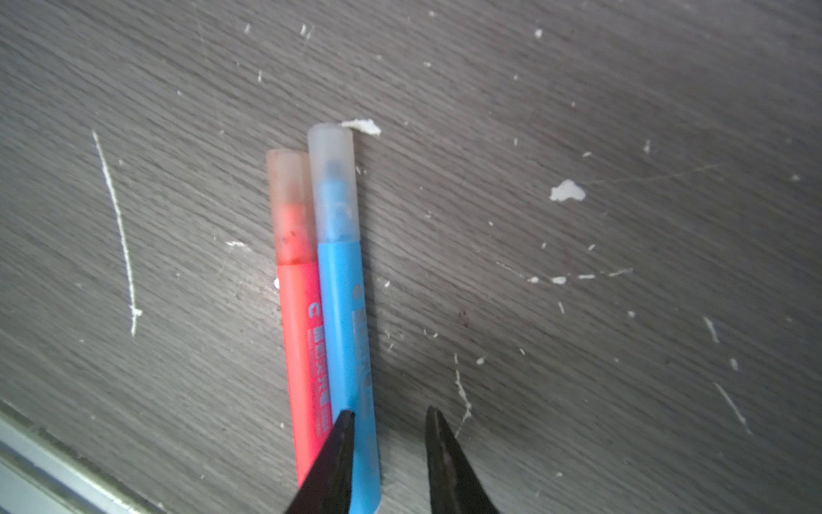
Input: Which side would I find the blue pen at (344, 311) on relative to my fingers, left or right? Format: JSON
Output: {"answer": "left"}
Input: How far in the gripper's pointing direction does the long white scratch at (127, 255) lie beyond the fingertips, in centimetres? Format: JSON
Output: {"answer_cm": 4.7}
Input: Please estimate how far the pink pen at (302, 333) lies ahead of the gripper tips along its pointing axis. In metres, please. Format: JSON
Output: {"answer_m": 0.016}
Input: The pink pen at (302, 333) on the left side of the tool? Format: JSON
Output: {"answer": true}
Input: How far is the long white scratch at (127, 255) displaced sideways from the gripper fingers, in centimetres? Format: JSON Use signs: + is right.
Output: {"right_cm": -10.9}
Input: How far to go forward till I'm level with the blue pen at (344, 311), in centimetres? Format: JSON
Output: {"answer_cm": 1.8}
